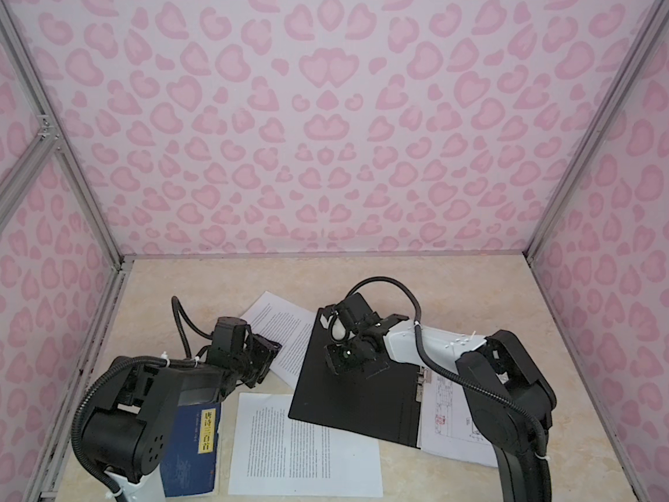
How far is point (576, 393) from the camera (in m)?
0.971
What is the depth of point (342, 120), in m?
0.975
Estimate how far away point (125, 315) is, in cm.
113.0
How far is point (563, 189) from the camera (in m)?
1.078
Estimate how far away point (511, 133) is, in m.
0.989
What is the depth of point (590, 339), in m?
1.038
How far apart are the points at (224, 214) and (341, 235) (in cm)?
32.6
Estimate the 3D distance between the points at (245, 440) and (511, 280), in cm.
81.2
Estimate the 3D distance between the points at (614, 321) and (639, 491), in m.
0.348
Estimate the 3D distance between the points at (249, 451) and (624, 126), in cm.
103.4
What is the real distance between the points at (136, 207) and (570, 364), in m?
1.149
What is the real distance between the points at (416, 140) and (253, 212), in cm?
44.3
